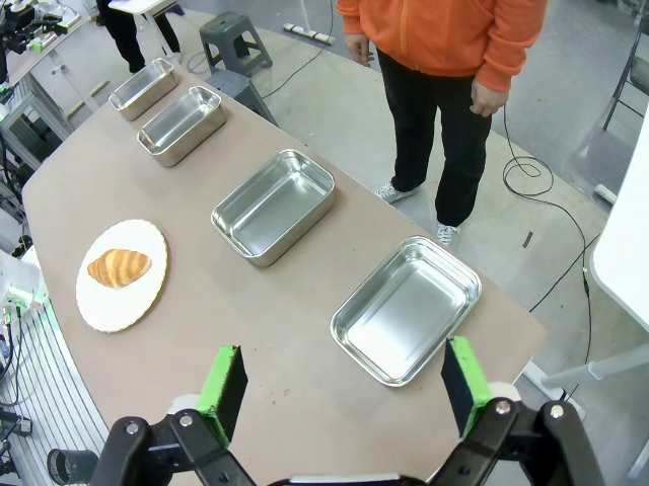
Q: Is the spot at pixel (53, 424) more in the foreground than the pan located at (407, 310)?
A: no
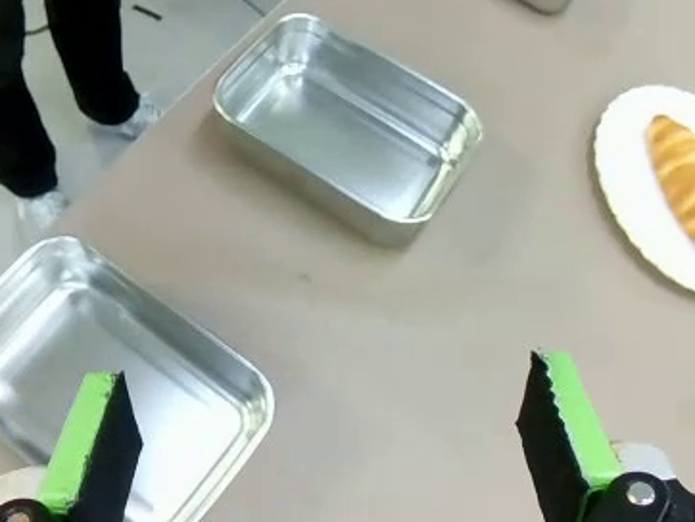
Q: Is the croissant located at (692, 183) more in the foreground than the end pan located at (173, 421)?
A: no
